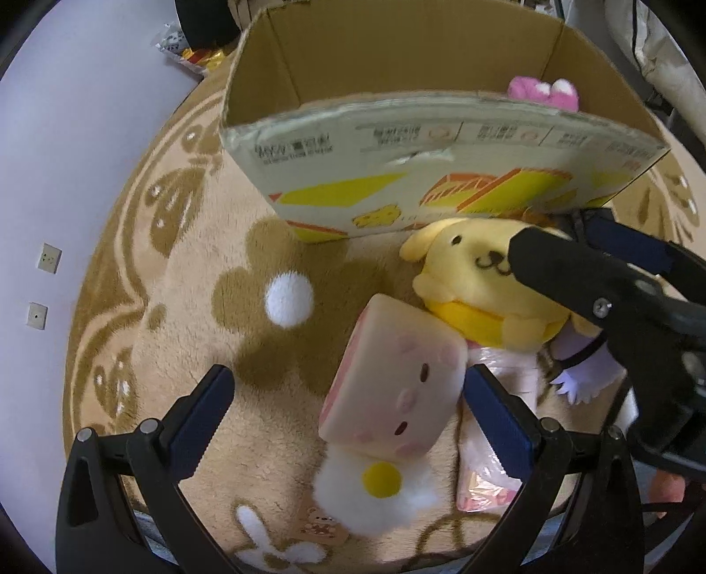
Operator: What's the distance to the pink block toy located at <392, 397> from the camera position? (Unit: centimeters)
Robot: 10.3 centimeters
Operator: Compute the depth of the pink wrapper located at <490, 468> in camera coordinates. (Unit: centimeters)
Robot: 11.2 centimeters
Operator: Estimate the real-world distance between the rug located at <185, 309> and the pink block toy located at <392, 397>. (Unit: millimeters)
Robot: 160 millimeters
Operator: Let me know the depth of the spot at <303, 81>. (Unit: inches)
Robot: 6.9 inches
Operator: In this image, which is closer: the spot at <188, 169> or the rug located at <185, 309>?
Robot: the rug located at <185, 309>
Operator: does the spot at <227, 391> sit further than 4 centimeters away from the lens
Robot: yes
